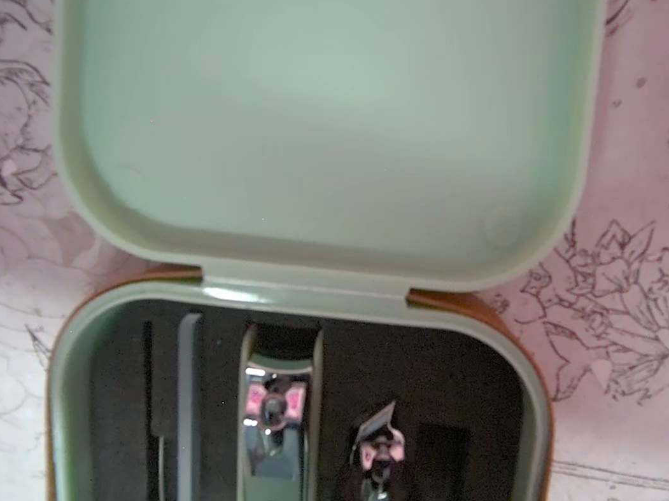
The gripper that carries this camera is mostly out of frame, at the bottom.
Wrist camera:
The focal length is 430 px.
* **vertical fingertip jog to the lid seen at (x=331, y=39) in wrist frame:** Up: 83 mm
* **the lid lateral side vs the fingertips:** Left
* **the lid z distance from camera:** 94 mm
